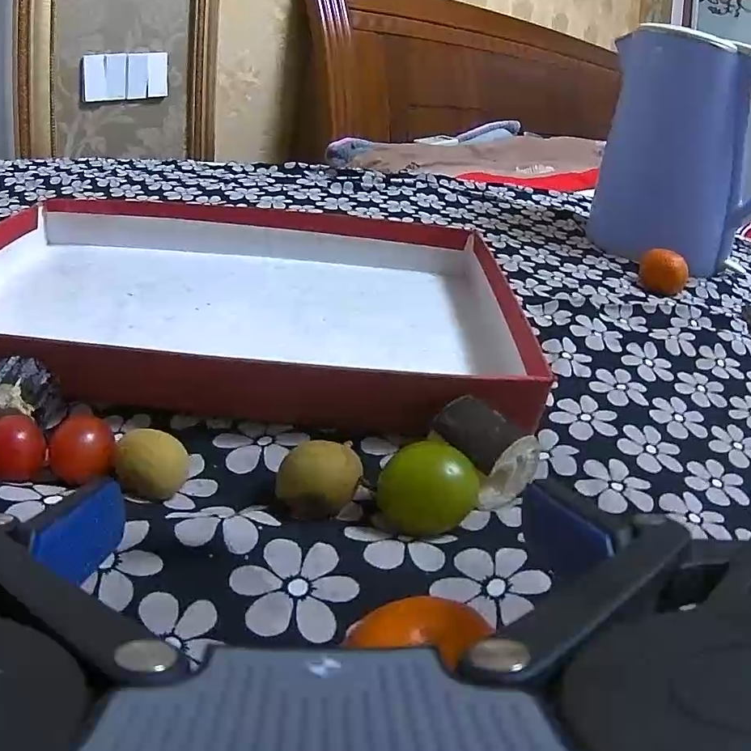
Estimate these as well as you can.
If a horizontal line swept up the image from its bottom edge, which would it touch first, the blue jug or the green fruit at [428, 486]? Answer: the green fruit
Asked to hand over the right-hand one of the two as seen in the picture, which would you give, the green fruit at [428, 486] or the blue jug? Answer: the blue jug
If you cut out the blue jug and the green fruit at [428, 486] and pasted them in a row reversing their left-to-right order, which would be leftmost, the green fruit at [428, 486] or the blue jug? Answer: the blue jug
If something moved straight from the lens to each object at the same pace, which trip, to the small orange at [446, 625] or the blue jug, would be quicker? Answer: the small orange
Starting at the camera, which would the arm touch after the shorter straight move, the blue jug or the small orange at [446, 625]? Answer: the small orange
